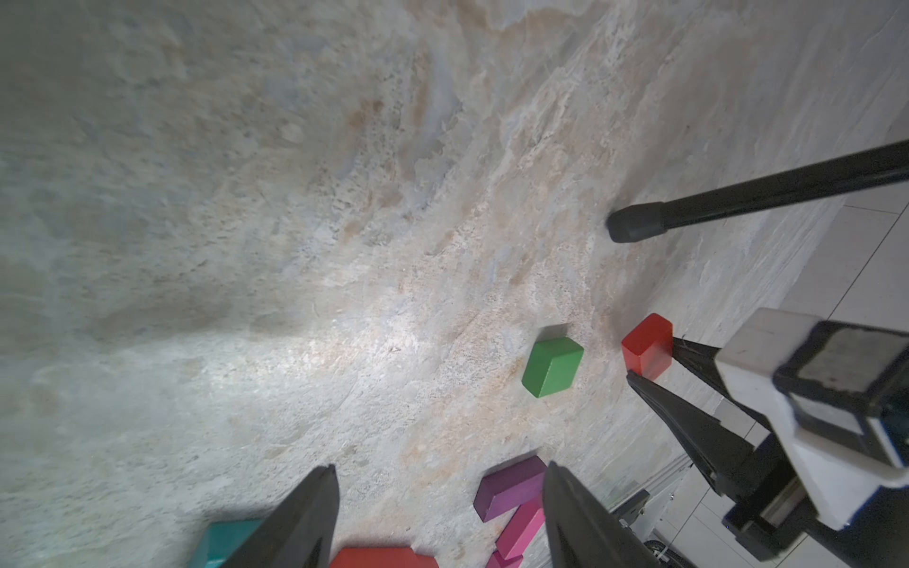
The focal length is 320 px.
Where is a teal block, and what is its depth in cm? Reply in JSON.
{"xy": [225, 535], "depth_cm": 12.8}
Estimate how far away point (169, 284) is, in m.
0.089
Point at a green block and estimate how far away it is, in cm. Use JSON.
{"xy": [556, 356], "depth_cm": 18.5}
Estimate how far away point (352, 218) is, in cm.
10.7
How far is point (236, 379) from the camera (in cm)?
11.0
